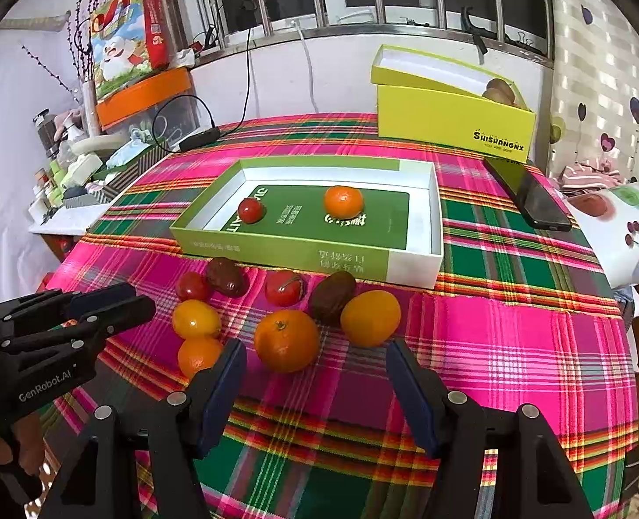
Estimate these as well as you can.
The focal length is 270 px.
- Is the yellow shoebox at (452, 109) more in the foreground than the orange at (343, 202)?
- no
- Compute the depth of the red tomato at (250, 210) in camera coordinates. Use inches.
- 10.5 in
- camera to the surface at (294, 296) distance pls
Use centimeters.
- 19.1 cm
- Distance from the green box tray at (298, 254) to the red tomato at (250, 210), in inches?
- 3.6 in
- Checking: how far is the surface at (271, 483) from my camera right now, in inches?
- 4.4 in
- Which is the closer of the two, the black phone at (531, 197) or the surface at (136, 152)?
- the black phone at (531, 197)
